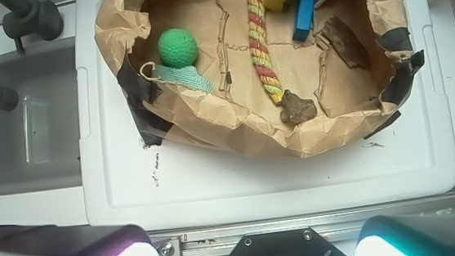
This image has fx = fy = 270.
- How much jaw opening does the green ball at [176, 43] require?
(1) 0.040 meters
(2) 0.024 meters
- (1) 0.040 meters
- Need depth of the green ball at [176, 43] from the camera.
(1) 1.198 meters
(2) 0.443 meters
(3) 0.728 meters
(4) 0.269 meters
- (4) 0.269 meters
